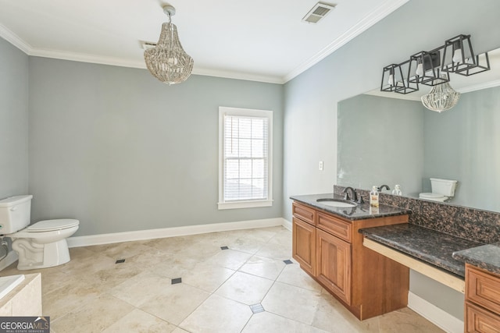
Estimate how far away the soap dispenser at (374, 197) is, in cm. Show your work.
Edges: (374, 185), (374, 207)
True span ≈ 20.1 cm
Span in the image = 207 − 185 = 22 px
Focal length ≈ 230 px
Depth = focal length × true span / span in the image = 230 × 20.1 / 22 = 210.1 cm
